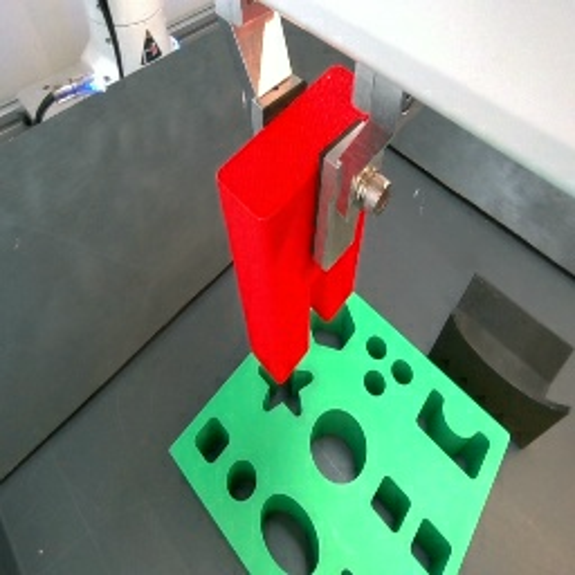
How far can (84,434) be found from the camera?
1.216ft

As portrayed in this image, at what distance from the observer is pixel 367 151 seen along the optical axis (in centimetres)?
11.3

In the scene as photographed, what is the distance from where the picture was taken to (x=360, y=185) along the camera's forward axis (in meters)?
0.11

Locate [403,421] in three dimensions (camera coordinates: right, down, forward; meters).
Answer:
(0.117, 0.094, 0.335)

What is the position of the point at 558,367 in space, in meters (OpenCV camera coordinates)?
(0.315, 0.066, 0.396)

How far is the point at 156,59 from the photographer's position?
0.73 metres

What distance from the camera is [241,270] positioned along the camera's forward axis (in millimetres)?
146

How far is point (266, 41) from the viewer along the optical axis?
0.405ft

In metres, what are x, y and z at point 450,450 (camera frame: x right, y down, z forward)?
(0.171, 0.121, 0.351)

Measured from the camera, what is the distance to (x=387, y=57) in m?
0.07

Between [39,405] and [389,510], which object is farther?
[39,405]

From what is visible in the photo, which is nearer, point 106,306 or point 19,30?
point 106,306

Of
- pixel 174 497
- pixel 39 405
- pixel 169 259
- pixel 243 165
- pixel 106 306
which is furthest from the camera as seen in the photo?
pixel 169 259

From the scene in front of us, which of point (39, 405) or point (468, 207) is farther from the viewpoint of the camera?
point (468, 207)

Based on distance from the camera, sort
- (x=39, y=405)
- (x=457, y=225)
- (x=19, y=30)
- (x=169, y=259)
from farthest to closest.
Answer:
(x=19, y=30), (x=457, y=225), (x=169, y=259), (x=39, y=405)

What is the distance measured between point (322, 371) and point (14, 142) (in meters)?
0.60

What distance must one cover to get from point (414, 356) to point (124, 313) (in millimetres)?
345

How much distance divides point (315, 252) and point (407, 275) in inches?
14.83

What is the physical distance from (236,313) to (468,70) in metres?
0.40

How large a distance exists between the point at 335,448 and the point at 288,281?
268 mm

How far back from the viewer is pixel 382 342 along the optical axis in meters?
0.38

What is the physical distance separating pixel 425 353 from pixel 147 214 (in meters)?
0.41

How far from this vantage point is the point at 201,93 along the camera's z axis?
2.212ft
